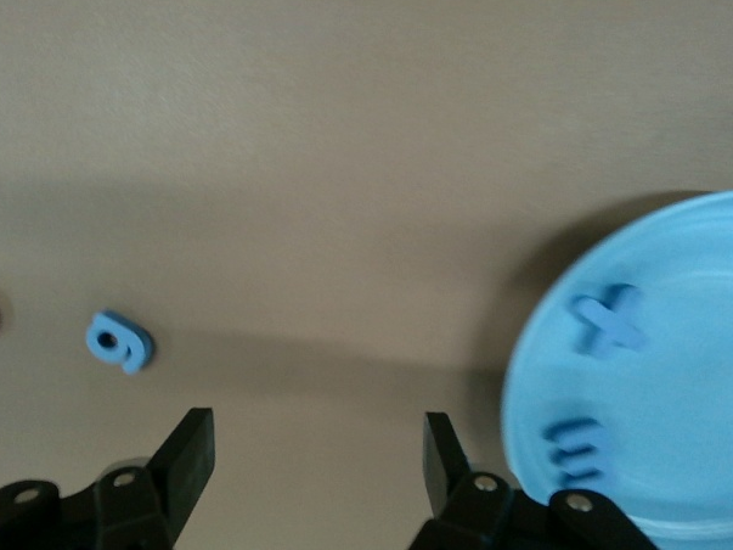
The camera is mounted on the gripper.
Estimate depth: the blue plate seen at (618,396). (in inches) Return JSON.
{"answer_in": 9.1}

Align with the blue plate: left or right? Return JSON.
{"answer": "right"}

